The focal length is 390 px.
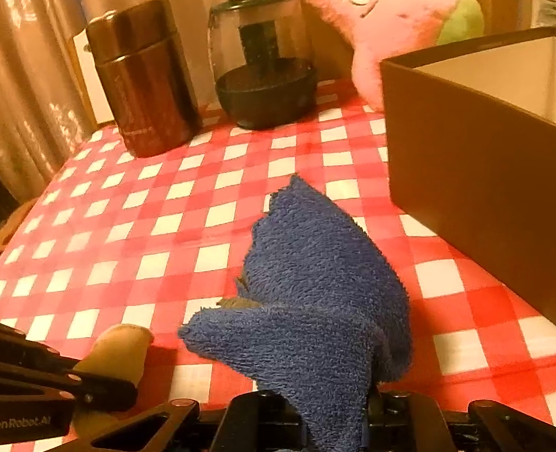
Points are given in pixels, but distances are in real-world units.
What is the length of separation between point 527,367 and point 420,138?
153 millimetres

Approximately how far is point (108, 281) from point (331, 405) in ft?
0.91

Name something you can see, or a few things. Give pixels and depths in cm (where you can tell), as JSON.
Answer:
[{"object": "pink plush star", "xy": [385, 8], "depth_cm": 37.6}, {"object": "dark glass jar", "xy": [264, 61]}, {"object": "brown canister", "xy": [143, 76], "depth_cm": 43.0}, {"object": "blue towel", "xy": [317, 308]}]

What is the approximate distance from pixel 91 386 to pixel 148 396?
2.25 inches

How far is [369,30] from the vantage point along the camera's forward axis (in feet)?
1.30

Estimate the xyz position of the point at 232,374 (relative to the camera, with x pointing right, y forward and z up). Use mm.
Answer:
(-28, 221, -87)

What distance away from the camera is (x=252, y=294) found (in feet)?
0.43

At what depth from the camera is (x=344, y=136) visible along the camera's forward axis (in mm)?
406

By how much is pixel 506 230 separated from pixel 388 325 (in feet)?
0.42

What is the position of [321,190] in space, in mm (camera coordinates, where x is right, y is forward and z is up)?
(37, 337, 31)

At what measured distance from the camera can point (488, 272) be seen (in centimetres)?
22.8

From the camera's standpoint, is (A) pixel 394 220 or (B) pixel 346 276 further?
(A) pixel 394 220

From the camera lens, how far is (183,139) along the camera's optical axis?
1.599 ft

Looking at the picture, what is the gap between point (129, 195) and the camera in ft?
1.39

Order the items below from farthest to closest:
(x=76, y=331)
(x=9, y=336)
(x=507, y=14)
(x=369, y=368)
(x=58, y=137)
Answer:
(x=58, y=137) > (x=507, y=14) > (x=76, y=331) > (x=9, y=336) > (x=369, y=368)

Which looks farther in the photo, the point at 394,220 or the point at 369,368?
the point at 394,220

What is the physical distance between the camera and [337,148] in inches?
15.31

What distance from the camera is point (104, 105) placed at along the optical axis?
132.6 centimetres
